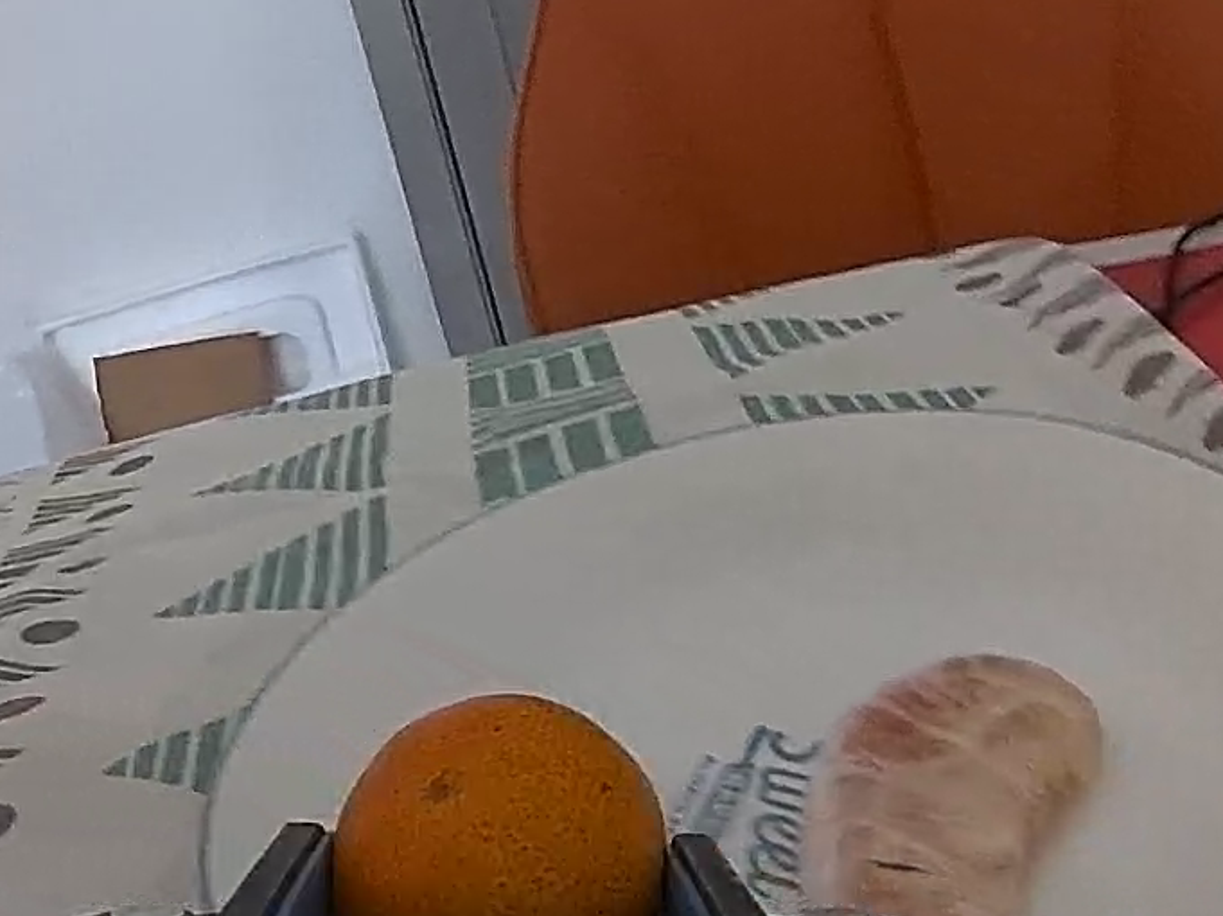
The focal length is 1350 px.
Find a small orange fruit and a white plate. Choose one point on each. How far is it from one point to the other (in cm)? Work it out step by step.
Small orange fruit: at (501, 837), depth ~ 12.3 cm
White plate: at (712, 593), depth ~ 29.9 cm
Gap in the image plane ~ 4.9 cm
Depth gap = 29.9 - 12.3 = 17.6 cm
Distance = sqrt(gap in the image plane**2 + depth gap**2) = sqrt(4.9**2 + 17.6**2) = 18.3 cm
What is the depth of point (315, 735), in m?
0.260
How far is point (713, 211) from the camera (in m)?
0.721
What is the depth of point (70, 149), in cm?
168.1
